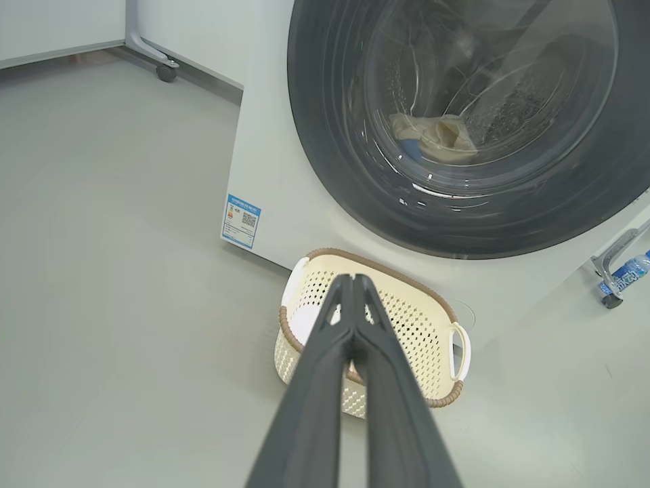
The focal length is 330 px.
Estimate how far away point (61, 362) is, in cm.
42.5
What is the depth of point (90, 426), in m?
0.39
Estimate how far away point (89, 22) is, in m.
0.90
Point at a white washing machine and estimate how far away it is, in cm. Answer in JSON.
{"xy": [468, 129], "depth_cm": 50.5}
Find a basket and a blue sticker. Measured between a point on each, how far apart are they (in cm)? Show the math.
Basket: pixel (420, 312), depth ≈ 59.7 cm
Blue sticker: pixel (242, 212), depth ≈ 59.8 cm
Difference across the image ≈ 36.7 cm
Depth difference = 59.8 - 59.7 = 0.1 cm
Total distance = sqrt(difference across the image^2 + depth difference^2) = sqrt(36.7^2 + 0.1^2) = 36.7 cm
